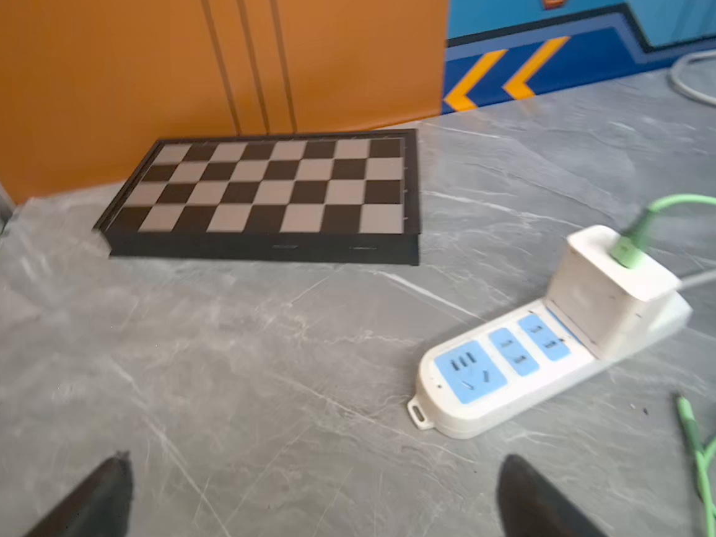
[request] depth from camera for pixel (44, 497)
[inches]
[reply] around 10.4 in
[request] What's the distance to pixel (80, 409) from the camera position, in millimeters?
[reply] around 303 mm
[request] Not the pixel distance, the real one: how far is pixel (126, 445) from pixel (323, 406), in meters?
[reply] around 0.141 m
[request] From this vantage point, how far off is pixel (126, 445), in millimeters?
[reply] around 285 mm
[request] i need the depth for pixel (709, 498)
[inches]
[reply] around 10.1 in
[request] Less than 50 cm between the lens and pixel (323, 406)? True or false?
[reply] true
